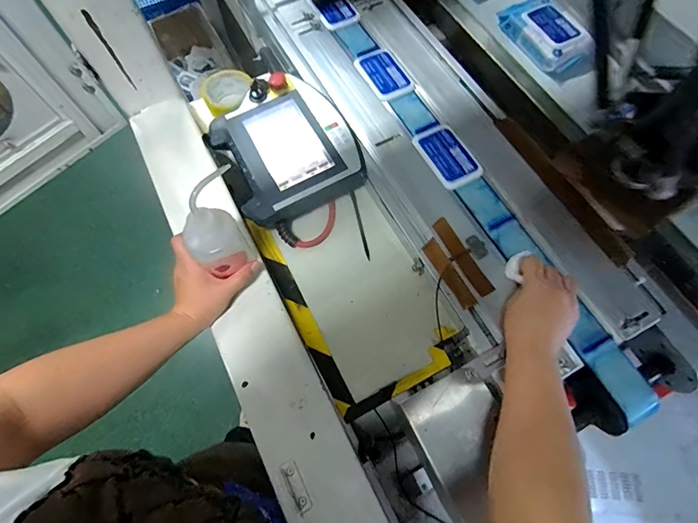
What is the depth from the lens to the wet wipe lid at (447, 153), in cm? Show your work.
Edge pixels: (428, 130), (467, 182)
Physical size across the line of sight ≈ 10.4 cm
Size in the image = sqrt((467 - 428)^2 + (182 - 130)^2) = 65 px
Focal length ≈ 390 px
Depth = focal length * physical size / size in the image = 390 * 10.4 / 65 = 62.4 cm
